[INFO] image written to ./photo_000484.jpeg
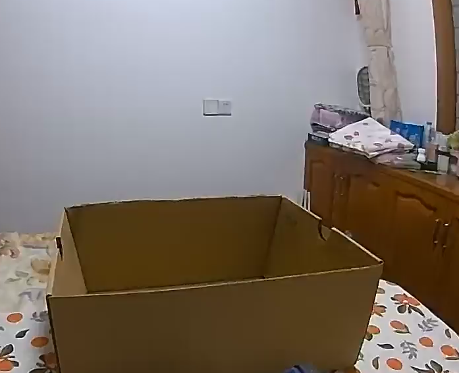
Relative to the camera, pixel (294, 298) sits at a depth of 1.1 feet.
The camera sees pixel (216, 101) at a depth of 7.4 feet.
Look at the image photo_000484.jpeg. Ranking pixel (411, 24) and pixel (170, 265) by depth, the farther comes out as pixel (411, 24).
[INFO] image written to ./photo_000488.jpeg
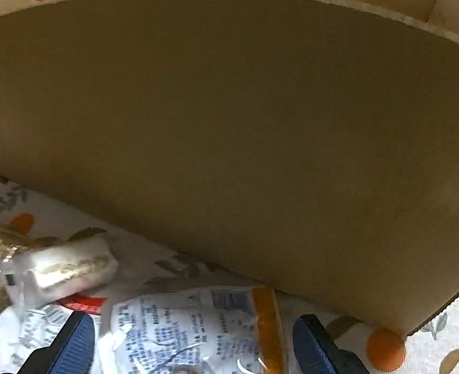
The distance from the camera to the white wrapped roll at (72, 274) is 0.4 feet.
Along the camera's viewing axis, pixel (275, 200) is 0.3 feet out.
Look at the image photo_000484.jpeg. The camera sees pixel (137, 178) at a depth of 7.2 feet.
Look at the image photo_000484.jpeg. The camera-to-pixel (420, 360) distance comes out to 1.3 feet.
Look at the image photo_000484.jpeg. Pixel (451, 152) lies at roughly 5.8 feet from the camera.
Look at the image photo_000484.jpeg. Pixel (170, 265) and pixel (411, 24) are 6.9 feet apart.
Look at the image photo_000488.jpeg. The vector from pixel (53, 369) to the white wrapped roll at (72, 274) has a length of 0.2 feet.
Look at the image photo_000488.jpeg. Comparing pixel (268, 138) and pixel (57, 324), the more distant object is pixel (57, 324).
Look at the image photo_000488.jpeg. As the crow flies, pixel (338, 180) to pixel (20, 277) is 0.4 feet.
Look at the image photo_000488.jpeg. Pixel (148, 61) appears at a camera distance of 0.3 feet.
